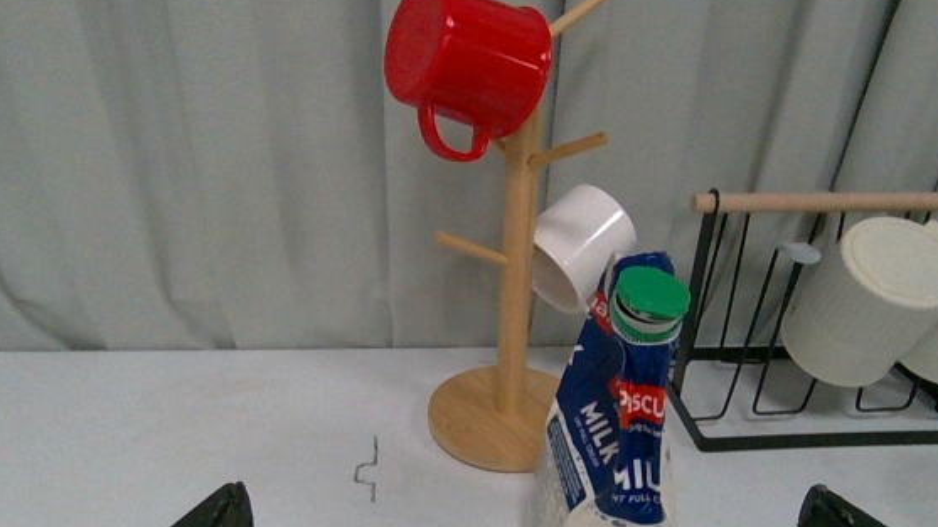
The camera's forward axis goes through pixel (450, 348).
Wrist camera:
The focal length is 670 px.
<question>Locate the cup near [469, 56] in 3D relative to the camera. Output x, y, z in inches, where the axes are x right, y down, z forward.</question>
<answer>[0.4, -5.8, 13.4]</answer>
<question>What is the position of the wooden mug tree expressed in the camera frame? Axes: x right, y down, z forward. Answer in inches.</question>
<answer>[1.2, 1.8, 20.3]</answer>
